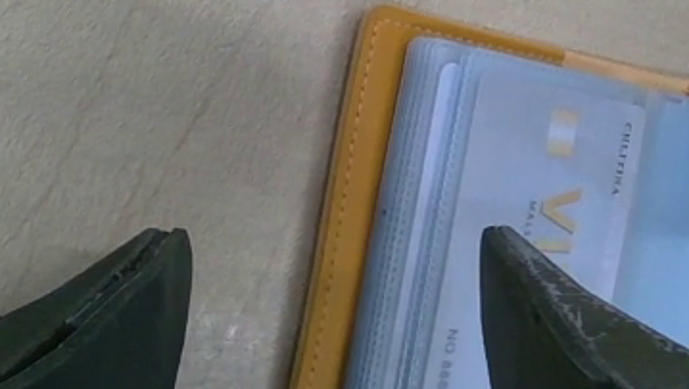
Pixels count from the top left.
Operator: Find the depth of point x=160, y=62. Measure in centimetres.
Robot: 16.2 cm
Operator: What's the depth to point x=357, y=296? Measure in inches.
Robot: 7.2 in
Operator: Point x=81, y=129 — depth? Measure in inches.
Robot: 6.2 in
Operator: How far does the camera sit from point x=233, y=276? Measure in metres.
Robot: 0.178 m
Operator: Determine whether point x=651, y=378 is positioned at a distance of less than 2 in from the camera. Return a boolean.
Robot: False
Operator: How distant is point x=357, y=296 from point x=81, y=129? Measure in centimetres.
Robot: 6.7 cm
